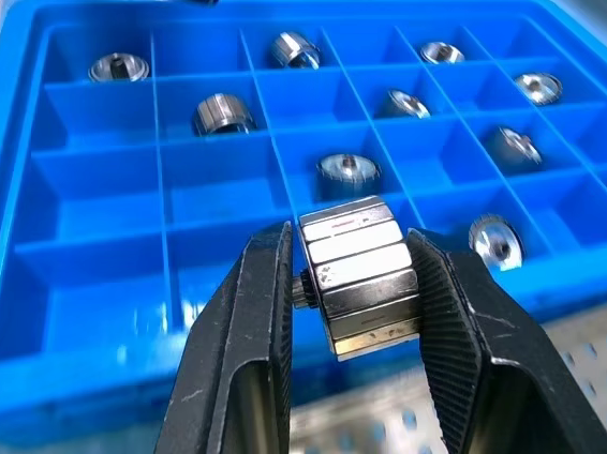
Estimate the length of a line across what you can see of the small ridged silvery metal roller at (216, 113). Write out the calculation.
Real size: about 2.8 cm
Edges: (194, 115), (248, 111)
Apparent size = sqrt((248 - 194)^2 + (115 - 111)^2) = 54 px
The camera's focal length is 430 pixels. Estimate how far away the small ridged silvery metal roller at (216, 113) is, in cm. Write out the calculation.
Depth = focal length * real size / apparent size = 430 * 2.8 / 54 = 22.3 cm
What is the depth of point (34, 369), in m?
0.112
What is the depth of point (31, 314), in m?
0.151
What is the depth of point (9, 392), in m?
0.109
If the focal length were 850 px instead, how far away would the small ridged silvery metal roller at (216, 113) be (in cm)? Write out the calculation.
Depth = focal length * real size / apparent size = 850 * 2.8 / 54 = 44.1 cm
